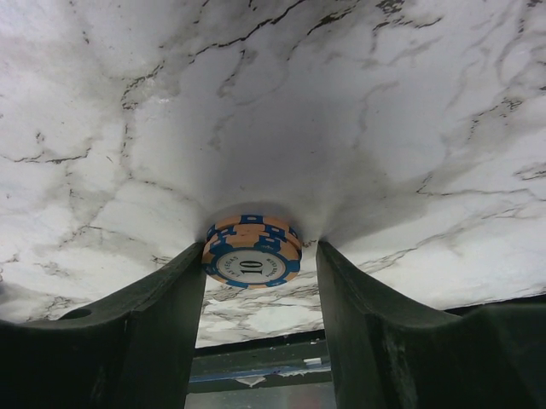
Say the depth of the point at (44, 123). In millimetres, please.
approx. 97 millimetres
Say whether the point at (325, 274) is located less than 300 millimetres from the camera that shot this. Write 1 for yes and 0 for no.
1
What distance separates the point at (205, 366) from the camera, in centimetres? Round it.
approx. 33 centimetres
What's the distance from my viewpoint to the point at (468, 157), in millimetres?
approx. 105 millimetres
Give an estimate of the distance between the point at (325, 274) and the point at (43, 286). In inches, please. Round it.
approx. 6 inches
